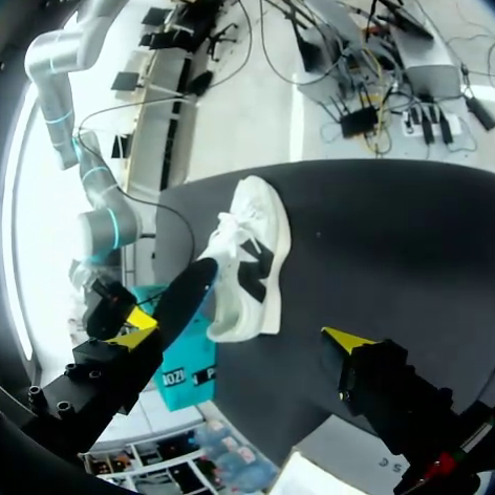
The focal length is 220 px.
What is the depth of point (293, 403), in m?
0.34
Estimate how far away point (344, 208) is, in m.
0.28
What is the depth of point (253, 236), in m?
0.35
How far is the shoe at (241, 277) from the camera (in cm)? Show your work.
Actual span ≈ 28.1 cm
Endpoints: (233, 341), (255, 176)
Span in pixels = √((255 − 233)² + (341 − 176)²) = 166 px
Distance from the camera = focal length × actual span / span in pixels = 220 × 28.1 / 166 = 37.2 cm
